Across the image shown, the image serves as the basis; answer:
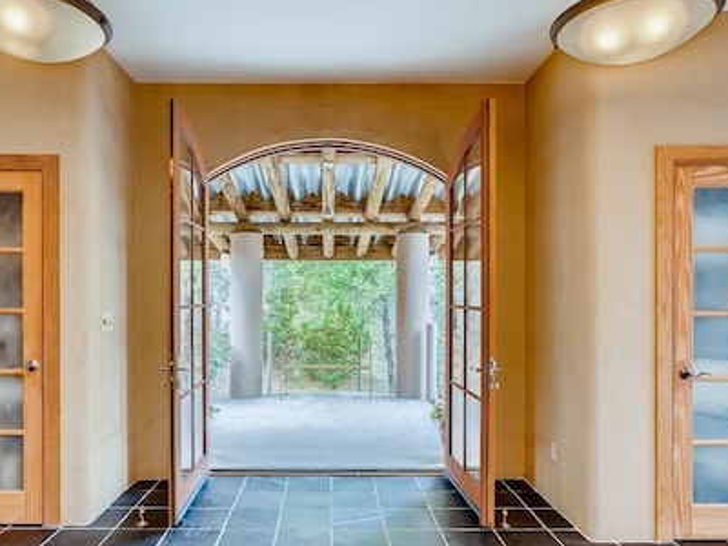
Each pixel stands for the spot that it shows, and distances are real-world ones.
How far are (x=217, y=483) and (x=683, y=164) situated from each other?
3476 mm

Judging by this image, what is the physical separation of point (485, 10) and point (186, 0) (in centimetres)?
155

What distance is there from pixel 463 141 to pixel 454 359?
1.48 metres

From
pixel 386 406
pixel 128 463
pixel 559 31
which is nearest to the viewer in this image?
pixel 559 31

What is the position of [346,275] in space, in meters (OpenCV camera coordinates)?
(-0.43, 0.08, 12.65)

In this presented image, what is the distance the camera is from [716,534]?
9.77ft

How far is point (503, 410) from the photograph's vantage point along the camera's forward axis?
392 centimetres

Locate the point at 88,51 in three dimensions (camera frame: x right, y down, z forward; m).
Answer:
(-1.19, -0.95, 2.34)

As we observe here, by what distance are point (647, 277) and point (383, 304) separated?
384 inches

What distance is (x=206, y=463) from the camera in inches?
150

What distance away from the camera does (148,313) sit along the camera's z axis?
12.4 ft

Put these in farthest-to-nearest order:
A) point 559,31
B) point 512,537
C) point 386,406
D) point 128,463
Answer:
point 386,406, point 128,463, point 512,537, point 559,31

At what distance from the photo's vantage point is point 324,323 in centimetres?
1106

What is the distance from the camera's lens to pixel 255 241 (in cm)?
837

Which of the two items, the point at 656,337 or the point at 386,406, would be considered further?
the point at 386,406

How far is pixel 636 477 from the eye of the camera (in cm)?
298

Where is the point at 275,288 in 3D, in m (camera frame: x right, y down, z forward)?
(-1.97, 0.36, 12.02)

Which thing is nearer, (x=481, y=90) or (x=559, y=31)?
(x=559, y=31)

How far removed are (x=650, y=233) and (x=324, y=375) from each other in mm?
8200

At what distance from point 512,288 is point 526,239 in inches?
14.2

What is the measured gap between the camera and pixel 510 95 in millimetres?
4024

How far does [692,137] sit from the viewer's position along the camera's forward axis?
121 inches

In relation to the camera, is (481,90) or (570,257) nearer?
(570,257)
